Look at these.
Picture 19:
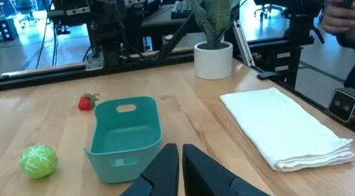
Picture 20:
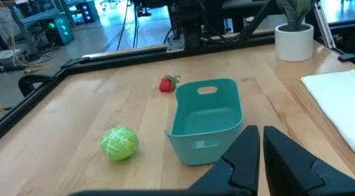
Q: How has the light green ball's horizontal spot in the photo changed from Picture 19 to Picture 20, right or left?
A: Right
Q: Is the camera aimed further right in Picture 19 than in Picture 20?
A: Yes
